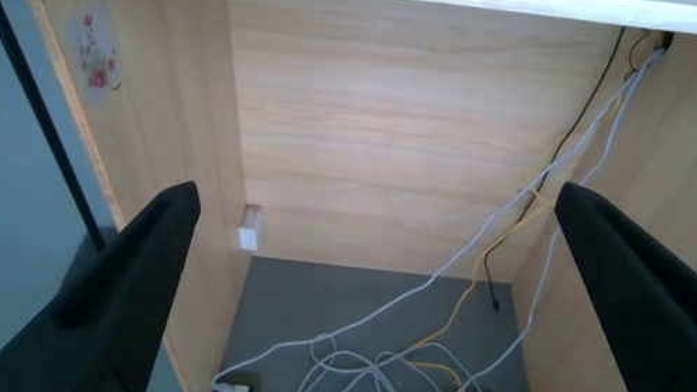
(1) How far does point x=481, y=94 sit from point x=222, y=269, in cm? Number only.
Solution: 62.4
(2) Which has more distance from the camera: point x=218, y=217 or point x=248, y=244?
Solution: point x=248, y=244
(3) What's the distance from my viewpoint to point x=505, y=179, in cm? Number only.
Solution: 104.8
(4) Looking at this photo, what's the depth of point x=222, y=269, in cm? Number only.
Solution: 97.9
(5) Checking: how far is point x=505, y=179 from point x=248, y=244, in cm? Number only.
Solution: 60.4
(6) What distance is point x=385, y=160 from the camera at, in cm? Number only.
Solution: 103.1
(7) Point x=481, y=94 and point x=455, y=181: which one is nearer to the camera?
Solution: point x=481, y=94
